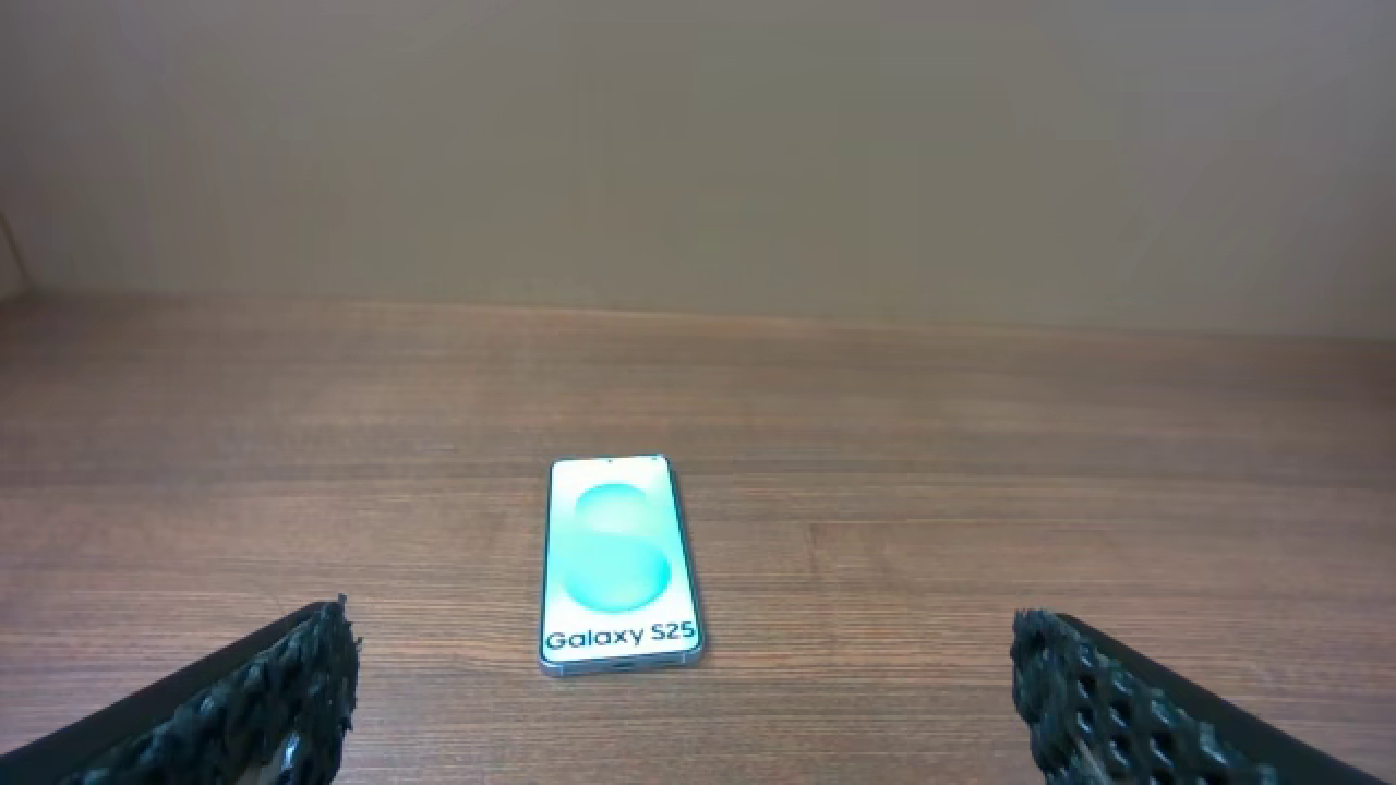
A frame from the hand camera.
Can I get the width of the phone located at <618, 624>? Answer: About 7.0 cm
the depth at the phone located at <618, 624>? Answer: About 30.8 cm
